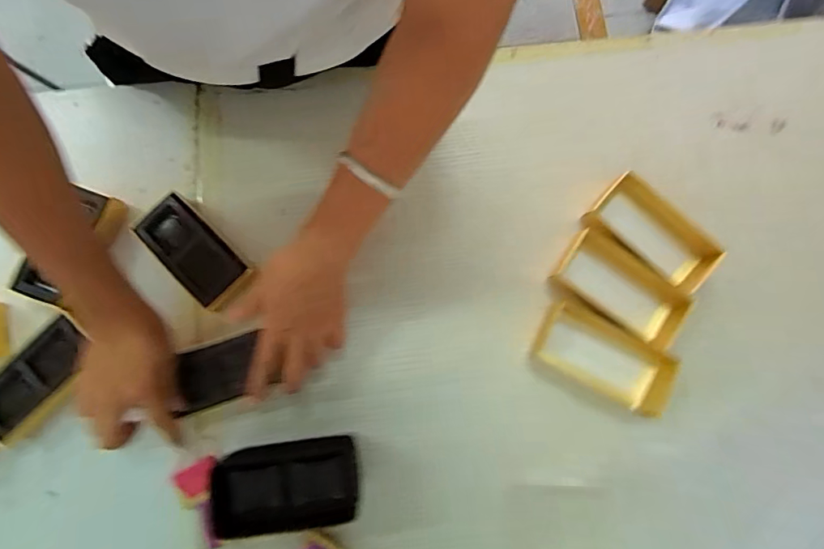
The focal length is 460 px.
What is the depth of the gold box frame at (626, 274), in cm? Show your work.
Edge pixels: (562, 255), (684, 320)
Actual size: about 13.0 cm
Size in the image = sqrt((684 - 562)^2 + (320 - 255)^2) = 138 px
Depth = focal length * actual size / size in the image = 460 * 13.0 / 138 = 43.3 cm
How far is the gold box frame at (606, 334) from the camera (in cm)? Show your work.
Edge pixels: (538, 326), (670, 394)
Actual size: about 13.7 cm
Size in the image = sqrt((670 - 538)^2 + (394 - 326)^2) = 148 px
Depth = focal length * actual size / size in the image = 460 * 13.7 / 148 = 42.6 cm
